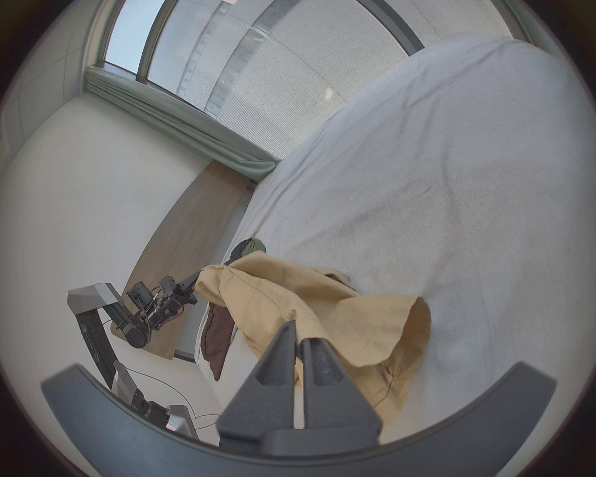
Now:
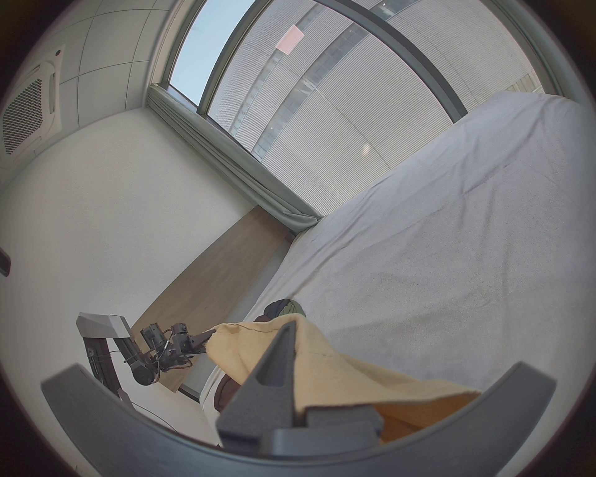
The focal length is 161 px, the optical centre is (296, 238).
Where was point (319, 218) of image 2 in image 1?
[278, 162]
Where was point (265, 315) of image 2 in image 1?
[231, 258]
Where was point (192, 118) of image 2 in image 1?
[133, 87]
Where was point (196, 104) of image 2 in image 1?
[135, 72]
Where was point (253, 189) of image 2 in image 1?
[206, 143]
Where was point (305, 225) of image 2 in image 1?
[264, 171]
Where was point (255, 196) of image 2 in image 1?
[209, 150]
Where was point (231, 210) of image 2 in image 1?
[186, 170]
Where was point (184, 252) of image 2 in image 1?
[147, 222]
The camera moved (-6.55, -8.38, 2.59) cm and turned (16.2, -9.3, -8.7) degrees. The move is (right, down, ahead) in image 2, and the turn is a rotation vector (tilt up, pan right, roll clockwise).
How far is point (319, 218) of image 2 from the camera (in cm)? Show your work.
Same point in image 1: (278, 162)
Lens distortion: small
Corrected for the turn = (278, 162) rotated by (-16.2, 9.3, 8.7) degrees = (312, 212)
Parallax in x = 312 - 319 = -7 px, too small to triangulate
Depth: about 138.4 cm
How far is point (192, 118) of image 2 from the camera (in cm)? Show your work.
Same point in image 1: (133, 87)
Lens distortion: too large to triangulate
Depth: about 109.8 cm
